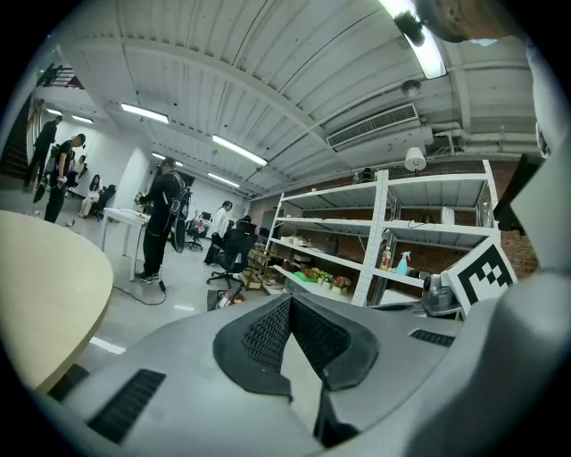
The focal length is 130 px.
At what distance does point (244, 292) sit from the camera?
2098mm

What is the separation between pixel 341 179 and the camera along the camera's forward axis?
2.475 m

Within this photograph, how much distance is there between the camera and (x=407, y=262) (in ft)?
2.810

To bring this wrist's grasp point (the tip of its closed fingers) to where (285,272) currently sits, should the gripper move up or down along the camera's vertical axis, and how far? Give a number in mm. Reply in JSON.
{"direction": "down", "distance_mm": 609}

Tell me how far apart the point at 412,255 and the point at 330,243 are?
3.254 feet

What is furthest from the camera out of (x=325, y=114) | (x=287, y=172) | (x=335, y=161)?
(x=287, y=172)

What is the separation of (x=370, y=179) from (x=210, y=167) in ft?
16.730

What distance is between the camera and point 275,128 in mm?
2083

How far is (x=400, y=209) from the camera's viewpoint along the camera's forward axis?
1.393 metres

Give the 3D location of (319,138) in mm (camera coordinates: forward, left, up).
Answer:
(1815, -462, 1372)

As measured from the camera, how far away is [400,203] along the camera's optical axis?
4.577 ft

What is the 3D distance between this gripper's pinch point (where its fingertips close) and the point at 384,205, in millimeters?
1329

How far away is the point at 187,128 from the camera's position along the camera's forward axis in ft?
7.439

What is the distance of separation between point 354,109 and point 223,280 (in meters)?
3.392

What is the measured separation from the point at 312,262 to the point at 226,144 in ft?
9.157

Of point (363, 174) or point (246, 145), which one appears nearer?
point (363, 174)

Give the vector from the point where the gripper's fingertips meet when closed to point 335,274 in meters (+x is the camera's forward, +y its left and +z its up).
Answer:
(1.849, -0.705, -0.656)

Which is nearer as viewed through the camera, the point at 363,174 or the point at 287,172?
the point at 363,174

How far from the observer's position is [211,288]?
179.9cm

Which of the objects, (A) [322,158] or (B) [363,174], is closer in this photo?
(B) [363,174]

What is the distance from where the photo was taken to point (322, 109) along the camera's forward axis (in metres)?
1.483

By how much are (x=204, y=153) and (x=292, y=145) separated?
294.9 centimetres

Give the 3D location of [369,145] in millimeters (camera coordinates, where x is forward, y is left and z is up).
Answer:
(1485, -1073, 1108)

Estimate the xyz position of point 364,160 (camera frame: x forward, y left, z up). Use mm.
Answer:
(1806, -1159, 1060)

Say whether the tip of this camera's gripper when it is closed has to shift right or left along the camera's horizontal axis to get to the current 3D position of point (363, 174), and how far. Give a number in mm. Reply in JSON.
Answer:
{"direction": "right", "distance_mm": 851}

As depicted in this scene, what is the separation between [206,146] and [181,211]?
8.831 feet

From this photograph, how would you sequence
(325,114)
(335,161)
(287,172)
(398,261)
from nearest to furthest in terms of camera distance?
(398,261)
(325,114)
(335,161)
(287,172)
